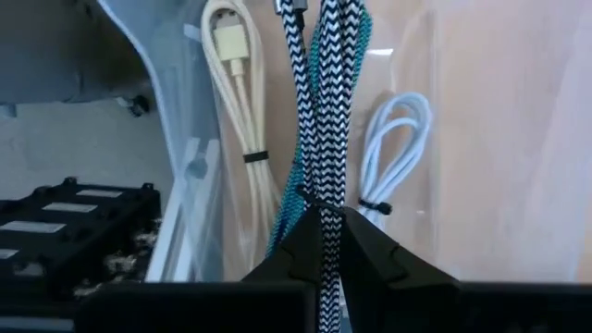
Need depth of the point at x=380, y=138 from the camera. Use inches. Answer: 6.1 in.
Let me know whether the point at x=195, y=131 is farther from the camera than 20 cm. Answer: No.
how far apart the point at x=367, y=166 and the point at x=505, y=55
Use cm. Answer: 9.7 cm.
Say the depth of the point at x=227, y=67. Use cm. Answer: 14.7 cm.
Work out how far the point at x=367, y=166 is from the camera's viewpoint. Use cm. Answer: 15.9 cm.
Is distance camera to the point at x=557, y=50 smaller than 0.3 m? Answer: Yes.
